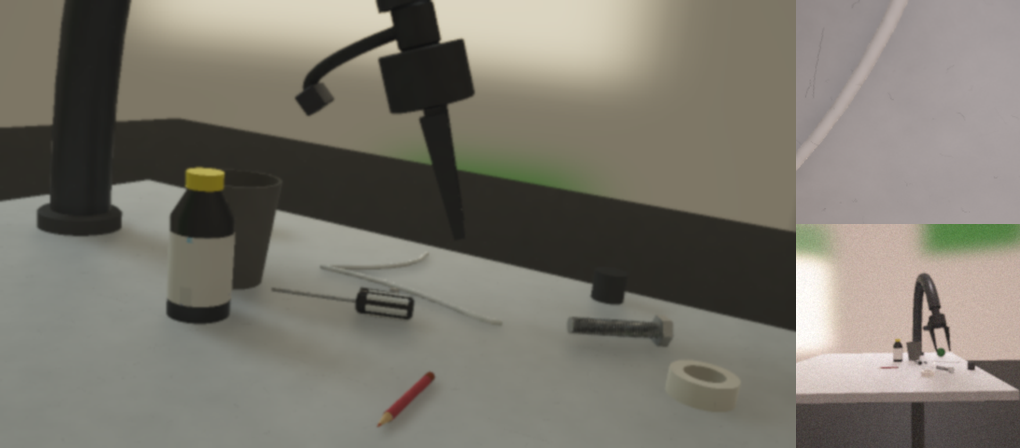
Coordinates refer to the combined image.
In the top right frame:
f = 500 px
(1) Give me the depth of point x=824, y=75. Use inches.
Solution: Roughly 8 in from the viewpoint.
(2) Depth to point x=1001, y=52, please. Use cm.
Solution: Its depth is about 19 cm.
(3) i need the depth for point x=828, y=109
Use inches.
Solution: Estimated at 8 in.
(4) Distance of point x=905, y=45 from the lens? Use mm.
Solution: I'd estimate 191 mm.
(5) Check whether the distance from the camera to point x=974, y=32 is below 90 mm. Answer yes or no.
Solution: No.
